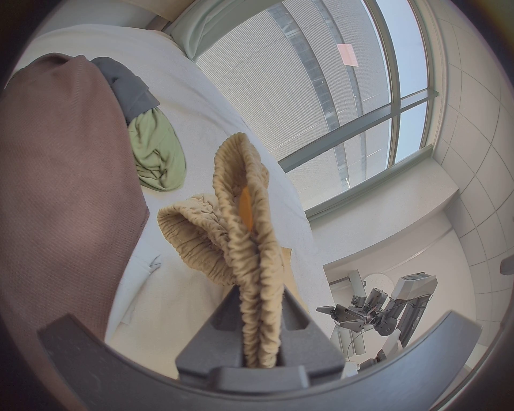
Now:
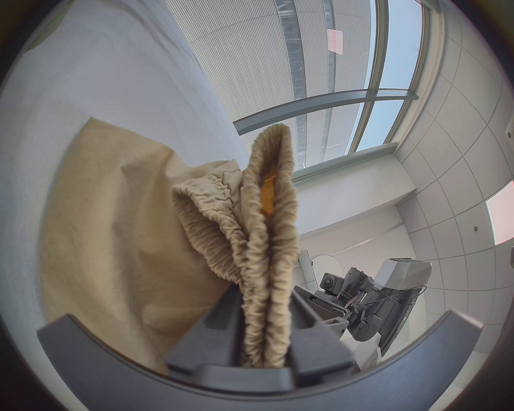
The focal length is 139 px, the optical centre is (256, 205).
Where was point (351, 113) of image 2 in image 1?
[383, 128]
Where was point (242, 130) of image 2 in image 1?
[288, 168]
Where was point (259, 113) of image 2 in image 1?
[299, 150]
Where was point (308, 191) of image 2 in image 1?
[354, 212]
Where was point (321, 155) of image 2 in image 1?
[363, 173]
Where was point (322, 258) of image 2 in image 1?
[374, 276]
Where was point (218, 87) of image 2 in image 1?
[262, 136]
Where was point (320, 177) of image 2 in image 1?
[364, 195]
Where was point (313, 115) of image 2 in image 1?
[348, 141]
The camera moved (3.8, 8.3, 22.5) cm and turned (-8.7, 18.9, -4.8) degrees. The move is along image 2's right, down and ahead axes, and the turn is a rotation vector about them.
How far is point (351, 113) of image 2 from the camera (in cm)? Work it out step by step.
Match in image 1: (383, 128)
Lens distortion: too large to triangulate
Depth ≈ 128.9 cm
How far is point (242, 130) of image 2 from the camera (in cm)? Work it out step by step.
Match in image 1: (288, 168)
Lens distortion: too large to triangulate
Depth ≈ 123.3 cm
